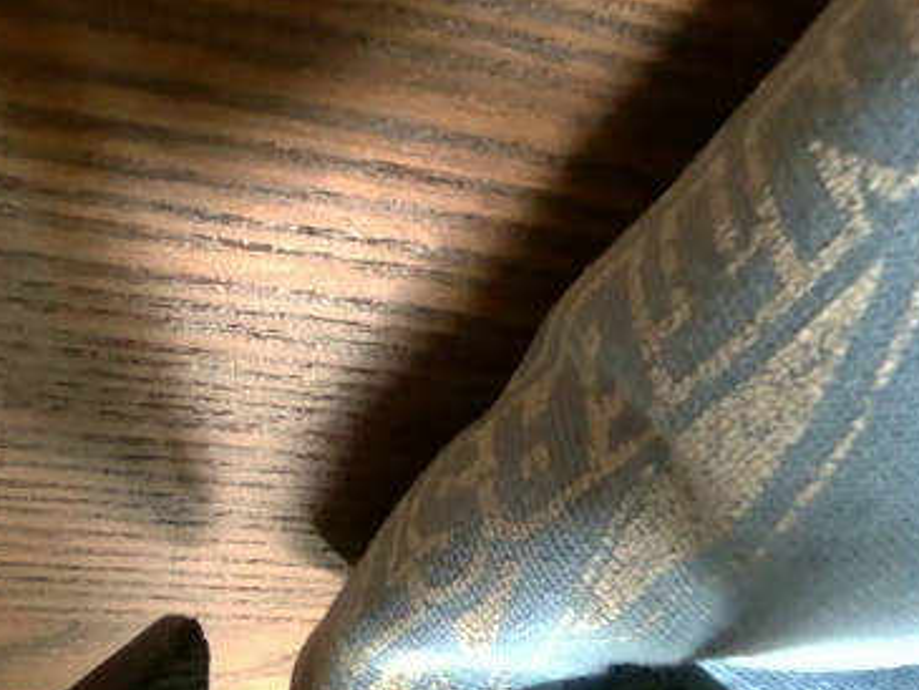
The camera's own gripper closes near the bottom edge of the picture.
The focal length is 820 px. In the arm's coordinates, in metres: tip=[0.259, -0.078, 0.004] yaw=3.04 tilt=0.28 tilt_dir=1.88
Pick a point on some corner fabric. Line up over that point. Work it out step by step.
Corner fabric: at (827, 474)
Where the gripper would land: (405, 661)
Gap right in the picture ≈ 0.037 m
Gap up in the picture ≈ 0.034 m
Picture right, in the arm's axes = (cos(yaw), sin(yaw)) = (cos(3.04), sin(3.04)) = (-0.995, 0.101)
Picture up, in the arm's axes = (-sin(yaw), cos(yaw)) = (-0.101, -0.995)
Move = gap right × picture right + gap up × picture up = 0.037 × (-0.995, 0.101) + 0.034 × (-0.101, -0.995) = (-0.040, -0.030) m
Goal = tip + move = (0.259, -0.078) + (-0.040, -0.030) = (0.219, -0.108) m
Distance to move = √((-0.040)² + (-0.030)²) = 0.050 m
Lined up before moving (within 0.02 m)? 0.050 ≥ 0.02, so no
